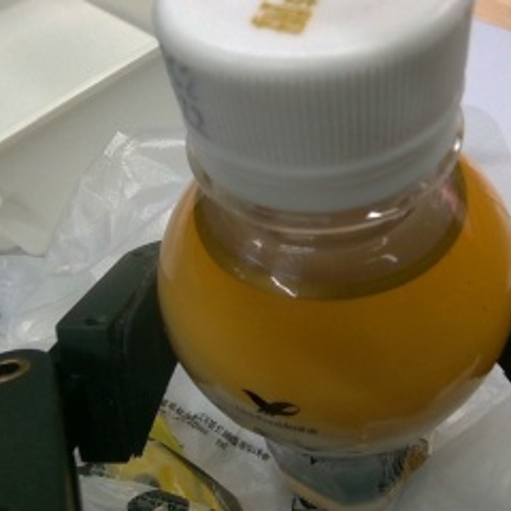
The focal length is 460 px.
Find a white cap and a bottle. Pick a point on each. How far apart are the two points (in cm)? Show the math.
White cap: pixel (320, 81), depth: about 4.4 cm
Bottle: pixel (337, 265), depth: about 6.3 cm
Gap in the image plane: about 1.8 cm
Depth gap = 6.3 - 4.4 = 1.9 cm
Straight-line distance = sqrt(gap in the image plane^2 + depth gap^2) = sqrt(1.8^2 + 1.9^2) = 2.6 cm
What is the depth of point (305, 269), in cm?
6.4
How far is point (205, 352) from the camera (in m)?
0.073
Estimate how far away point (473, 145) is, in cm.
25.8
